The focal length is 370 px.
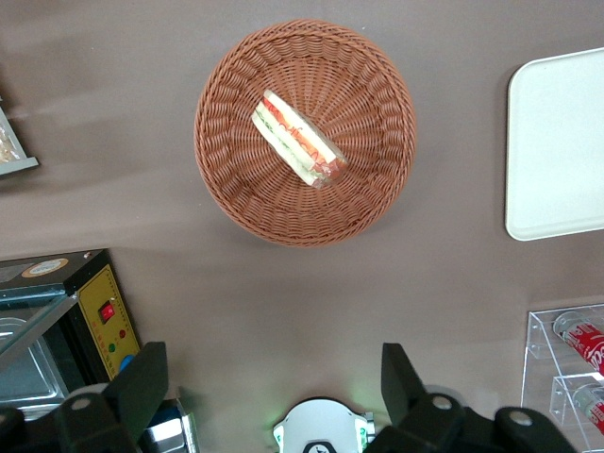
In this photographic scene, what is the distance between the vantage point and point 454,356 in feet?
2.201

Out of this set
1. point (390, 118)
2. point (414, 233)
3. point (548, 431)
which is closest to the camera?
point (548, 431)

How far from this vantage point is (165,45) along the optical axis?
0.490m

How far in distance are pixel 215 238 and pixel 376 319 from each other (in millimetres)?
310

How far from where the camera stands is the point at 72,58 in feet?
1.628

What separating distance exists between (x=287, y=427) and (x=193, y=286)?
326 millimetres

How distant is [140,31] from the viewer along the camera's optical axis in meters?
0.484

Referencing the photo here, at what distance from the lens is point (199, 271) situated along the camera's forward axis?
613mm

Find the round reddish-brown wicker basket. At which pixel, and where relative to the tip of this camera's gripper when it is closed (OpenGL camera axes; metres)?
(227, 180), offset (-0.097, 0.125, -0.360)

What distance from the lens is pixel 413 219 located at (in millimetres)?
576

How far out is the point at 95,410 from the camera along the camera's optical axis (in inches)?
4.00

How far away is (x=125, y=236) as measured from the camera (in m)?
0.591

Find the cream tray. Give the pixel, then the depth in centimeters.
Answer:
[558,142], 53.1 centimeters

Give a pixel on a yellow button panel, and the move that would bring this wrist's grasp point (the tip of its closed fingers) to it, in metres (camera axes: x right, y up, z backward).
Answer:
(104, 311), offset (-0.296, -0.071, -0.397)

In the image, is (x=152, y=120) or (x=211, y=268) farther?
(x=211, y=268)

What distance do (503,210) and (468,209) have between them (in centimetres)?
5.5

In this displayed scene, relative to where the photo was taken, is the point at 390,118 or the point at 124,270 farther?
the point at 124,270

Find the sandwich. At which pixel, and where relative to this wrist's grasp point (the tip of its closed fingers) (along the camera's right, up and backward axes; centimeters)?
(297,142), offset (0.4, 15.9, -27.3)

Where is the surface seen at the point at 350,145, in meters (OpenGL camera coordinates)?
(0.066, 0.122, -0.522)

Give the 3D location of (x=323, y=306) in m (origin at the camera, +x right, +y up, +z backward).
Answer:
(0.032, -0.129, -0.635)

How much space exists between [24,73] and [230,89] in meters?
0.292
